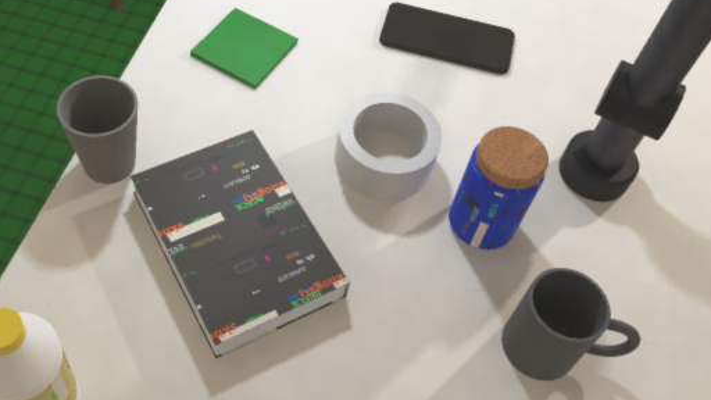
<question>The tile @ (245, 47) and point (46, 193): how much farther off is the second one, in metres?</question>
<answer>about 0.759 meters</answer>
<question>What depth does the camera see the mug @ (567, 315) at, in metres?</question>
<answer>about 0.743 meters</answer>
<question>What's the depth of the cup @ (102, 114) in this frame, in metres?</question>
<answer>about 0.774 meters</answer>
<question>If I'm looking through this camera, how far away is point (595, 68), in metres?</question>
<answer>about 0.956 meters</answer>
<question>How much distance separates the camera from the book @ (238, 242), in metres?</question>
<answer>about 0.730 meters</answer>
